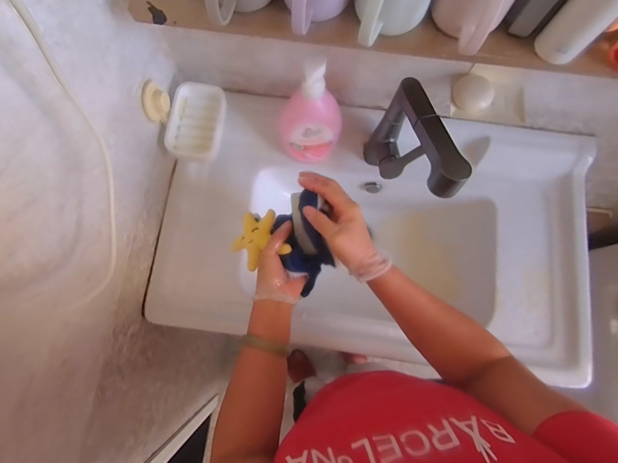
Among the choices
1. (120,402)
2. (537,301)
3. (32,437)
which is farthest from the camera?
(537,301)

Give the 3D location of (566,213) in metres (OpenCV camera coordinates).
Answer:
(0.492, -0.033, 0.631)

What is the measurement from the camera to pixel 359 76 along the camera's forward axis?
1.862 ft

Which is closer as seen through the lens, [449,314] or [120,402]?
[449,314]

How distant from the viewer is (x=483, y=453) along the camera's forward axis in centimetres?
23.6

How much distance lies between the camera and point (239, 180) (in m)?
0.636

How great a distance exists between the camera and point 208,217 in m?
0.623

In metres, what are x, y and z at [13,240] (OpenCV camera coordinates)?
(-0.289, 0.009, 0.300)

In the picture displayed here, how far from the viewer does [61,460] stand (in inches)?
15.56

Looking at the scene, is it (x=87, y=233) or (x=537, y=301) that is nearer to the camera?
(x=87, y=233)

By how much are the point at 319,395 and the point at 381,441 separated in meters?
0.182

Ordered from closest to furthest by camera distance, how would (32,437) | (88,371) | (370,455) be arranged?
(370,455) < (32,437) < (88,371)

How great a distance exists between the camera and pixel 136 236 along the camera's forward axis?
0.521 m

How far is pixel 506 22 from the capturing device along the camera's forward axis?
380mm

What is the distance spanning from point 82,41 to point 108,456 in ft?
2.026

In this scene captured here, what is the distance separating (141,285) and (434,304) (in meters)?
0.479

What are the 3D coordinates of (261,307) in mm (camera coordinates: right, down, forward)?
(-64, 103, 418)

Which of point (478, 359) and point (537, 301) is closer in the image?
point (478, 359)

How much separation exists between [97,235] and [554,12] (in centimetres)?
59.0

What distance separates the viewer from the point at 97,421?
1.521 feet

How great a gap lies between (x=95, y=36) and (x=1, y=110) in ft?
0.541

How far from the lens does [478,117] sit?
53.3cm

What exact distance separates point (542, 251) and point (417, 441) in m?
0.528
